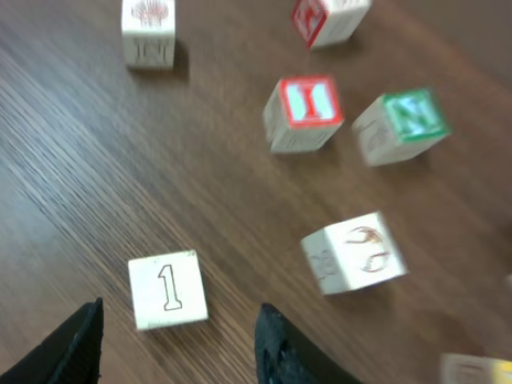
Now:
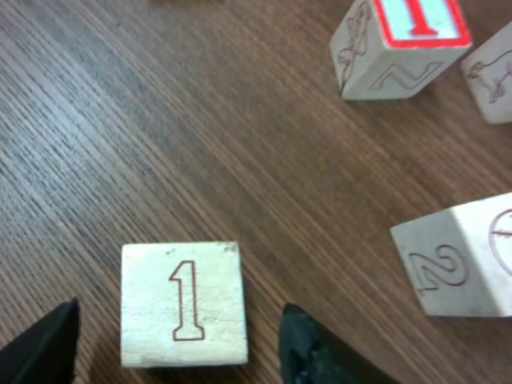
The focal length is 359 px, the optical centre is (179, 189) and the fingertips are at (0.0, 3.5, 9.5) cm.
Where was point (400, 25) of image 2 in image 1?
[298, 111]
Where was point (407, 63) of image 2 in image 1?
[305, 134]
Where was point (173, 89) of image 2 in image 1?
[156, 149]
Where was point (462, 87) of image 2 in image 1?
[353, 141]
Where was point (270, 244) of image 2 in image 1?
[223, 254]
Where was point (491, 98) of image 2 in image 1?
[368, 150]
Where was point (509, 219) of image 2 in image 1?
[357, 233]
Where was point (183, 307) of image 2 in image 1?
[168, 291]
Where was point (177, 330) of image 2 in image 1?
[166, 304]
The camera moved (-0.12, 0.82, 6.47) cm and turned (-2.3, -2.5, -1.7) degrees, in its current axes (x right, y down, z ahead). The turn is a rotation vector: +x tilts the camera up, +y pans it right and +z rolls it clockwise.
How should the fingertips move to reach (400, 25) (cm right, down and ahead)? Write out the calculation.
Same point in image 1: (298, 111)
Lens distortion: small
Corrected for the turn = (298, 111) rotated by (2.3, 2.5, 1.7) degrees = (319, 98)
Disparity in x = 319 - 400 = -81 px
Pixels from centre = 319 - 179 = 140 px
Depth = (focal length × move right - pixels from centre × move ahead) / disparity = (359 × (-0.12) - 140 × 6.47) / (-81) = (-43.08 - 905.8) / (-81) = -948.88 / (-81) = 11.7 cm
Right of the camera = (x - centre x) × depth / focal length = (400 - 179) × 11.7 / 359 = 7.2 cm
Down from the camera = (y - centre y) × depth / focal length = (25 - 189) × 11.7 / 359 = -5.3 cm
Offset = (right, down, depth) - fingertips = (7.2, -5.3, 11.7) - (0.0, 3.5, 9.5) = (7.2, -8.8, 2.2) cm
Between the fingers? no
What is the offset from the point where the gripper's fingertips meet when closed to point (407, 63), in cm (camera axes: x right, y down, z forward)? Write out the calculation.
Same point in image 1: (305, 134)
Lens distortion: small
Corrected for the turn = (305, 134) rotated by (2.3, 2.5, 1.7) degrees = (326, 122)
Disparity in x = 326 - 407 = -81 px
Pixels from centre = 326 - 179 = 147 px
Depth = (focal length × move right - pixels from centre × move ahead) / disparity = (359 × (-0.12) - 147 × 6.47) / (-81) = (-43.08 - 951.09) / (-81) = -994.17 / (-81) = 12.3 cm
Right of the camera = (x - centre x) × depth / focal length = (407 - 179) × 12.3 / 359 = 7.8 cm
Down from the camera = (y - centre y) × depth / focal length = (63 - 189) × 12.3 / 359 = -4.3 cm
Offset = (right, down, depth) - fingertips = (7.8, -4.3, 12.3) - (0.0, 3.5, 9.5) = (7.8, -7.8, 2.8) cm
Between the fingers? no
